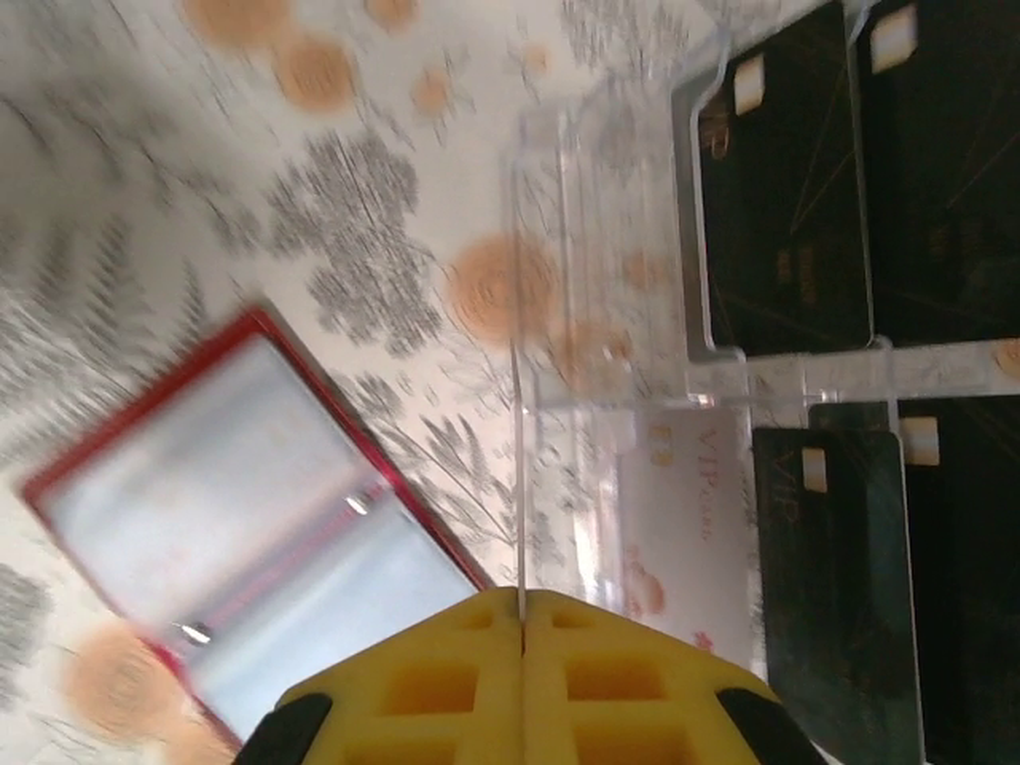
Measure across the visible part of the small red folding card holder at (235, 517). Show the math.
Real span ~ 10.4 cm
Edge pixels: (138, 628), (372, 441)
Apparent span = sqrt((372 - 138)**2 + (628 - 441)**2) = 300 px
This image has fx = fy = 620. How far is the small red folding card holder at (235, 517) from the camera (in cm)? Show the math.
Depth = focal length * real span / apparent span = 620 * 10.4 / 300 = 21.5 cm
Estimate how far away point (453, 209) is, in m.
0.232
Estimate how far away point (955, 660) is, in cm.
13.6
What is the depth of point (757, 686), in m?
0.064
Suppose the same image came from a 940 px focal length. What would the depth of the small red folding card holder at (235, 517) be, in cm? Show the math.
Depth = focal length * real span / apparent span = 940 * 10.4 / 300 = 32.6 cm
